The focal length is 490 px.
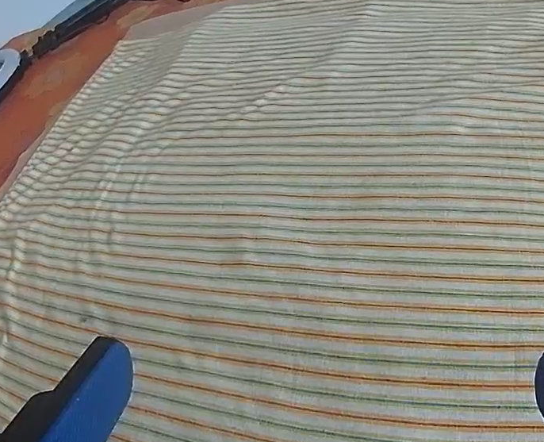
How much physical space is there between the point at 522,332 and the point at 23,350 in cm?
28.7

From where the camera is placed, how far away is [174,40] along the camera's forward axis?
19.37 inches

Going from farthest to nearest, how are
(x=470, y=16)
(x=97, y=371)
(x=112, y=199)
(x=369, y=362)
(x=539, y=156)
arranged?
(x=470, y=16) → (x=112, y=199) → (x=539, y=156) → (x=369, y=362) → (x=97, y=371)

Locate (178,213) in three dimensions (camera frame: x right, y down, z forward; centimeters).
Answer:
(-6.2, -0.5, 31.6)

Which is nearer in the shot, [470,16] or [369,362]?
[369,362]

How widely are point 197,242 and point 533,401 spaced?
204mm

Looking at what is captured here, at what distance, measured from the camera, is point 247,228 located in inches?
11.33

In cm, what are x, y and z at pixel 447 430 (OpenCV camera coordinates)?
(7.1, 8.9, 18.2)

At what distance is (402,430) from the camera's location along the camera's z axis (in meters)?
0.19

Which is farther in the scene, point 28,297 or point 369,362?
point 28,297

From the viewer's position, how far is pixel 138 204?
1.102ft

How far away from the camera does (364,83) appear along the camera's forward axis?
0.35 m

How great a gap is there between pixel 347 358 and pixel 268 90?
0.786ft

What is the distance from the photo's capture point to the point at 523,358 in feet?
0.62

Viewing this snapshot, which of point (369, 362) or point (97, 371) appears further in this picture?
point (369, 362)

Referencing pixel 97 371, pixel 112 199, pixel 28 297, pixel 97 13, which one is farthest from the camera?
pixel 97 13

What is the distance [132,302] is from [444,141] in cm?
21.5

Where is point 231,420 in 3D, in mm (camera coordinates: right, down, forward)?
(-21, 93, 214)

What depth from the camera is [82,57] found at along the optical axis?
2.049ft

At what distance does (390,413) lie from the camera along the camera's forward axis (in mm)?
194

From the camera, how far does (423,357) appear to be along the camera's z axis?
0.21 m

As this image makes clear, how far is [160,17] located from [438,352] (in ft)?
1.77

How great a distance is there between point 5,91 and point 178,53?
33.9 cm
